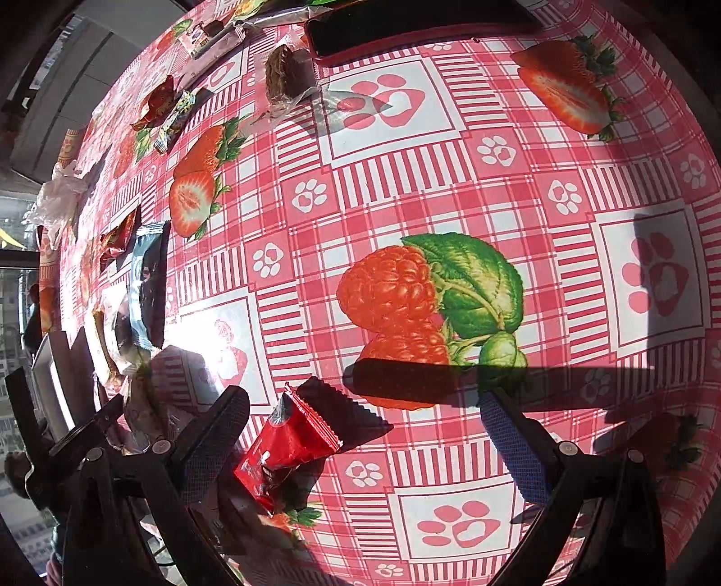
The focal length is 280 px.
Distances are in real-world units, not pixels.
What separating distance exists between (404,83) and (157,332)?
22.7cm

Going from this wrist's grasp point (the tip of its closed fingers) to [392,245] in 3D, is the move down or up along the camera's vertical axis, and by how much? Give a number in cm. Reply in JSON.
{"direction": "up", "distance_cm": 6.4}

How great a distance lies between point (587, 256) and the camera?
0.096 metres

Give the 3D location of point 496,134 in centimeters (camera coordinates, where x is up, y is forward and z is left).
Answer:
(8.4, 10.4, -6.4)

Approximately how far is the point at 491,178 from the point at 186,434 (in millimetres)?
153

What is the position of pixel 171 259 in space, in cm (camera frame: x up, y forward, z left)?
(3.3, 15.8, 13.3)

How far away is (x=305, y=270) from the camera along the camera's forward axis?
131 mm

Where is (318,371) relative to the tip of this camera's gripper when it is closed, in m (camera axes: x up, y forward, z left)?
(0.006, 0.001, 0.023)

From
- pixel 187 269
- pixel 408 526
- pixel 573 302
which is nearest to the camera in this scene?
pixel 573 302

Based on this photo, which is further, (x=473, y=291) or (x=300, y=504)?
(x=300, y=504)

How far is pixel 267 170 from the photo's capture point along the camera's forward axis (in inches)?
5.30

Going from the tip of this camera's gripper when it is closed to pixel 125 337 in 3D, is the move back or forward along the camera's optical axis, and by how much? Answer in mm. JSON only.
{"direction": "forward", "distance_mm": 32}

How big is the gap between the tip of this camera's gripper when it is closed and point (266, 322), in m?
0.059

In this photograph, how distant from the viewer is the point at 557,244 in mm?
100

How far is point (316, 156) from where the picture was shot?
128mm

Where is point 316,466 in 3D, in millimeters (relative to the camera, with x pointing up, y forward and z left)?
(-88, 134, 26)

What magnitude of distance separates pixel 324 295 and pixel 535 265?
0.317 ft

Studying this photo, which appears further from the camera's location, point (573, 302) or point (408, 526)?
point (408, 526)

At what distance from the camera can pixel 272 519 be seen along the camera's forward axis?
0.146 meters

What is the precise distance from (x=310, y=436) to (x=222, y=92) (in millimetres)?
242

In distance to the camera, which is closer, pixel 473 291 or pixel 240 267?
pixel 473 291

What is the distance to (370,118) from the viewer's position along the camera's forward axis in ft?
0.391

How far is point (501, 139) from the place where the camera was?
104 mm

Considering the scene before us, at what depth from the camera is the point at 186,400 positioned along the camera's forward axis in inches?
6.23

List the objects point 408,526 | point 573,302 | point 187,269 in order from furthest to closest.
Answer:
point 187,269, point 408,526, point 573,302

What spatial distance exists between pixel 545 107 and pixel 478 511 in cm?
22.1

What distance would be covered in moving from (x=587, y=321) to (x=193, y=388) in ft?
0.751
